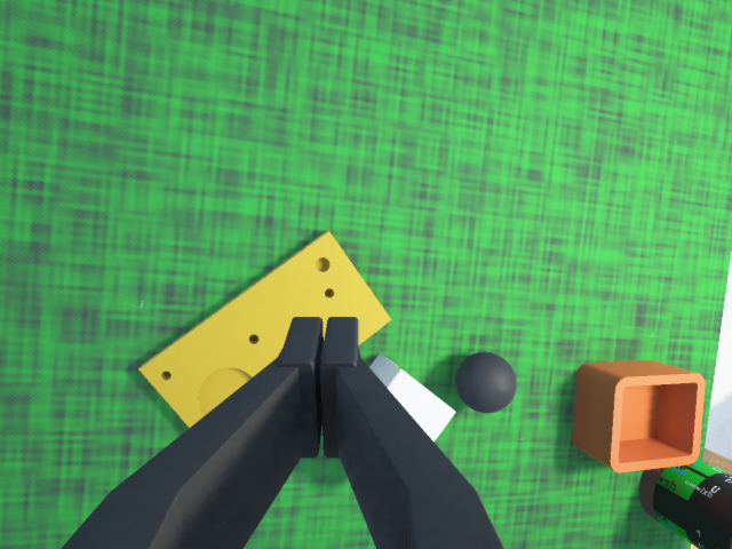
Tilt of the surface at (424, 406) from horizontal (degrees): 0°
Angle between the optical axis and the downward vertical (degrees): 16°
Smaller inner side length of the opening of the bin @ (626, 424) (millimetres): 58mm
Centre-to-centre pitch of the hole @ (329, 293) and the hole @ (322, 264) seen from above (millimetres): 20mm
